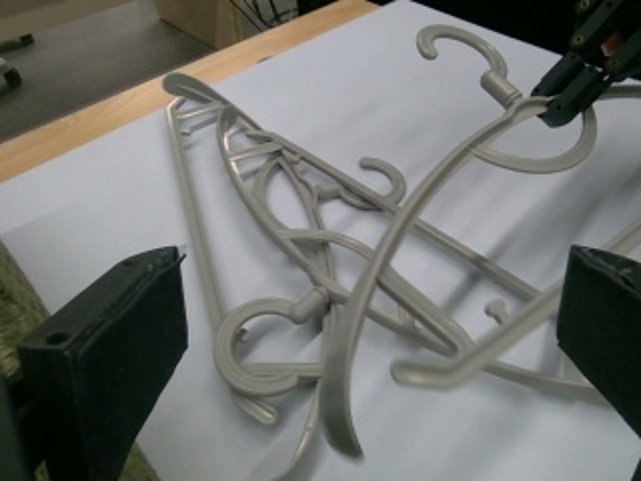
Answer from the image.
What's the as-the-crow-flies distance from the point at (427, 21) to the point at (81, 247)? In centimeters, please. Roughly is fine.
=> About 54cm.
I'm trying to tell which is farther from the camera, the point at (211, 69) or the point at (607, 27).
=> The point at (211, 69).
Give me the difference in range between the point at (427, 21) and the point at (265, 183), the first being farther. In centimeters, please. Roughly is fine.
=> About 22cm.
